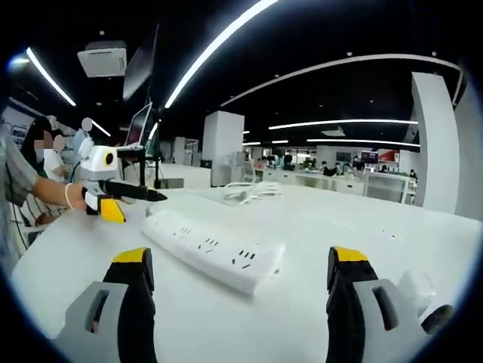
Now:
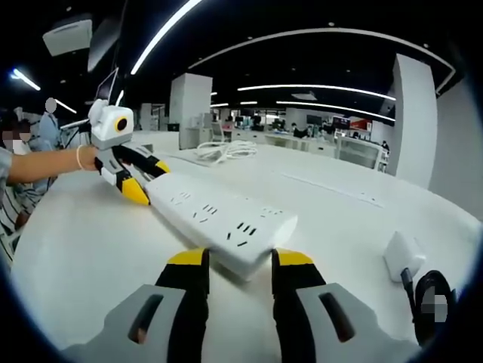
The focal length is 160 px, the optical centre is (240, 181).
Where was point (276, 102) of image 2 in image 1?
[307, 140]
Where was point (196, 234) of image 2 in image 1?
[208, 267]
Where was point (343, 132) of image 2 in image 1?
[372, 167]
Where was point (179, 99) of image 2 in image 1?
[213, 136]
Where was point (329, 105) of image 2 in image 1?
[357, 140]
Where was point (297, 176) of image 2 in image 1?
[319, 217]
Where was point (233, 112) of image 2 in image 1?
[265, 151]
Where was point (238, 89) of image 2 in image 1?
[269, 128]
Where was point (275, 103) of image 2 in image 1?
[305, 142]
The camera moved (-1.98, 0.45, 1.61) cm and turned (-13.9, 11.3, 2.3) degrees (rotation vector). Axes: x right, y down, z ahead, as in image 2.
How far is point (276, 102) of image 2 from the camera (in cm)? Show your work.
Same point in image 1: (307, 140)
Lens distortion: too large to triangulate
Depth by eye ≈ 475.4 cm
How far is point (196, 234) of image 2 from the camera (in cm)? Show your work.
Same point in image 1: (208, 267)
Lens distortion: too large to triangulate
Depth by eye ≈ 13.8 cm
